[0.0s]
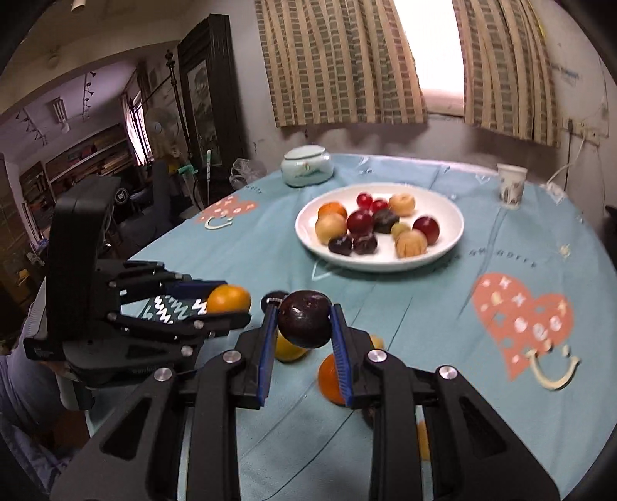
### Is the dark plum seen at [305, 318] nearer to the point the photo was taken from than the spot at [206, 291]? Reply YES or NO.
YES

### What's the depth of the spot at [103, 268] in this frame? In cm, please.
14 cm

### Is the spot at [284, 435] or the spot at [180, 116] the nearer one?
the spot at [284, 435]

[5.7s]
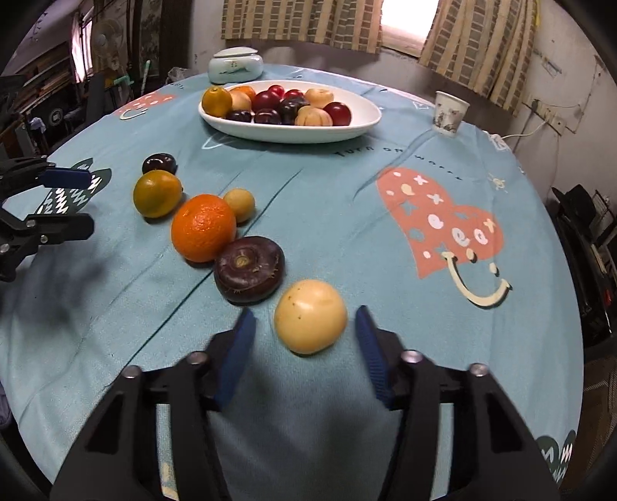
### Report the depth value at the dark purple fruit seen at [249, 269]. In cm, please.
13 cm

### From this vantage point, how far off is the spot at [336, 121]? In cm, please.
26 cm

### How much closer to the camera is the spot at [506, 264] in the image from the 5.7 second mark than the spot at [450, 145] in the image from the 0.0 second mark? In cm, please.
70 cm

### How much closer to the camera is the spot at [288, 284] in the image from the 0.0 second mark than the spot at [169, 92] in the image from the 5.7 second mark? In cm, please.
9 cm

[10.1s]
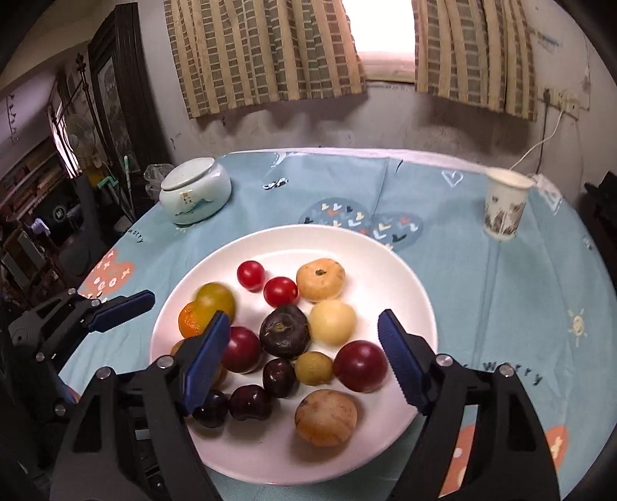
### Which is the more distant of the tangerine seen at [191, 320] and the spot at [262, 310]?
the spot at [262, 310]

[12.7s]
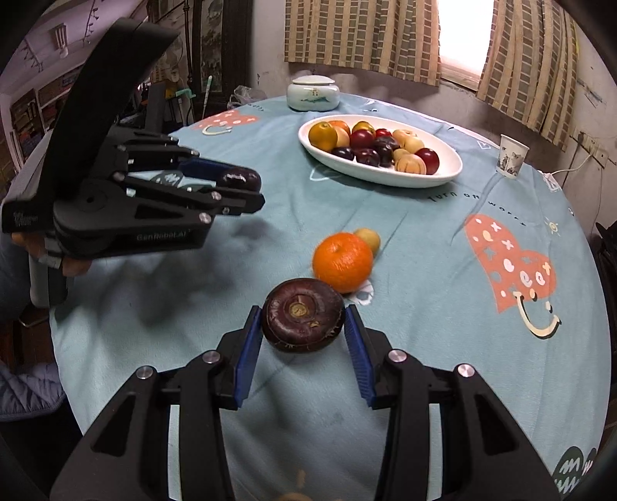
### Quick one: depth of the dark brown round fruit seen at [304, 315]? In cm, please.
11 cm

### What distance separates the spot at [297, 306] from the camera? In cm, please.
11 cm

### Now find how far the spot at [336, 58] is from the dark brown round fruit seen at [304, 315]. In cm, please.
136 cm

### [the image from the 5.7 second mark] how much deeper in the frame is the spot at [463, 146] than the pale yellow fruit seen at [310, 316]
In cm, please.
24 cm

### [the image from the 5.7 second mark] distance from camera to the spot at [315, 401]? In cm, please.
10 cm

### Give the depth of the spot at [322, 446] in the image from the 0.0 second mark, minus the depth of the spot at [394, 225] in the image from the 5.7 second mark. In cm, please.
-5 cm

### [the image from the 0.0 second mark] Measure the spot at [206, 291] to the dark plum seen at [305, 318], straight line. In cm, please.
12 cm

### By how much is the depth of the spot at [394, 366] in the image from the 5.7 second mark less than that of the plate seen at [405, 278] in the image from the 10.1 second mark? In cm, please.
12 cm

